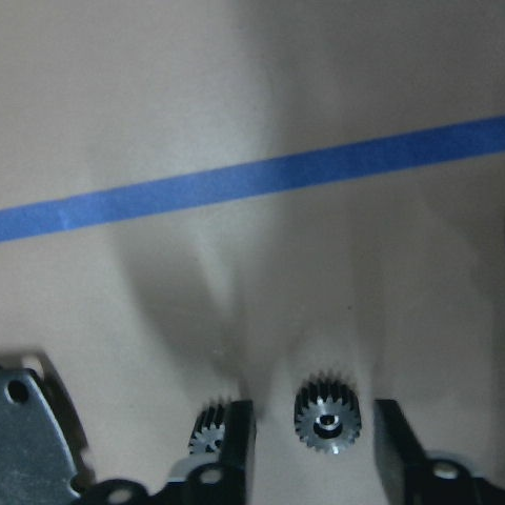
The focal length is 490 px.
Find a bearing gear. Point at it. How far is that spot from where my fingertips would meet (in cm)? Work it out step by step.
Where the fingertips would meet: at (313, 429), depth ≈ 16.0 cm
Bearing gear: at (327, 418), depth ≈ 16.1 cm
Forward = object depth − fingertip depth = 16.1 − 16.0 = 0.1 cm
Right of the fingertips ≈ 0.5 cm
Down from the fingertips ≈ -0.4 cm
Distance = √(forward² + right² + down²) = √(0.1² + 0.5² + (-0.4)²) = 0.6 cm
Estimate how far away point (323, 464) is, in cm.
17.0
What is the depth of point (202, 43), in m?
0.13
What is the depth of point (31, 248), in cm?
15.2
